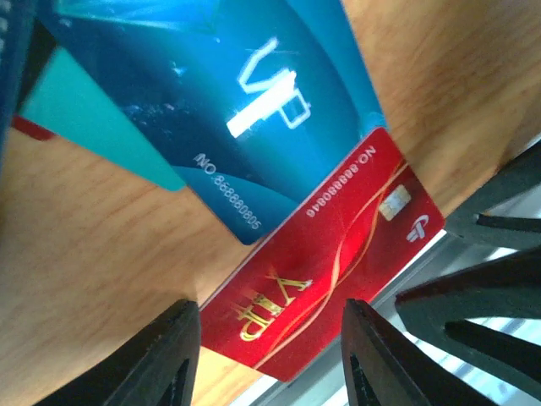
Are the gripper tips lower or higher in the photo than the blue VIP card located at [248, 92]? Lower.
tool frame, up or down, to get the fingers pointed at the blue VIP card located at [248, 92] Up.
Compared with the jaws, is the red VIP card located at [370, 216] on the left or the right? Right.
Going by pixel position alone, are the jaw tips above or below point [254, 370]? Above.
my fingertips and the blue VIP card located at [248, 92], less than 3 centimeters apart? No.
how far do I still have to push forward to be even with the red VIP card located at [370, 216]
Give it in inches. Roughly 0.9 inches.
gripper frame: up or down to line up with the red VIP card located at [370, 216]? Up.
